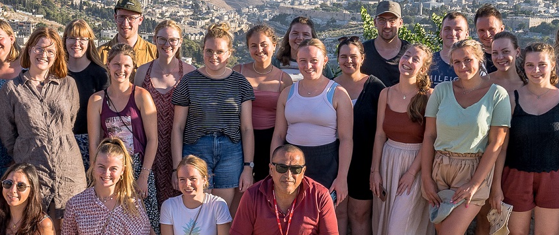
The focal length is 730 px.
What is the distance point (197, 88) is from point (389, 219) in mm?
1310

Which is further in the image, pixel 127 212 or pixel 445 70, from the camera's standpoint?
pixel 445 70

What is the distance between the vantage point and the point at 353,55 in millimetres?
4255

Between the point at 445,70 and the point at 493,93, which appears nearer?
the point at 493,93

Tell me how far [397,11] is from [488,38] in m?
0.66

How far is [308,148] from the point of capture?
4056mm

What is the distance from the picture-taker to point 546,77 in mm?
3844

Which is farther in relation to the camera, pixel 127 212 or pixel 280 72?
pixel 280 72

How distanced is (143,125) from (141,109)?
0.10 m

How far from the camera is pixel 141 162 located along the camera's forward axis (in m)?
4.07

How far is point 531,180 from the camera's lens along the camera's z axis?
12.8 feet

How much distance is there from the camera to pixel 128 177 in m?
3.63

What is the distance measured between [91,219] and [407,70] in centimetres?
184

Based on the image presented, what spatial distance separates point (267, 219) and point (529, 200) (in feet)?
4.59

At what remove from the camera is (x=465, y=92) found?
386cm

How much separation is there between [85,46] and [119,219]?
1.23m

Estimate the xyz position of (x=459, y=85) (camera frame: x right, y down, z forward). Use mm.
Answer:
(947, -167, 3914)

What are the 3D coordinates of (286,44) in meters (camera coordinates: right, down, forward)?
(0.05, -0.52, 5.25)

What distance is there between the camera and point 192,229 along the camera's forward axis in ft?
12.1

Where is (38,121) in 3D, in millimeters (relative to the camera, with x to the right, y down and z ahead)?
(-1273, 19, 3798)

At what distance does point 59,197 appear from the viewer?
3.80 meters
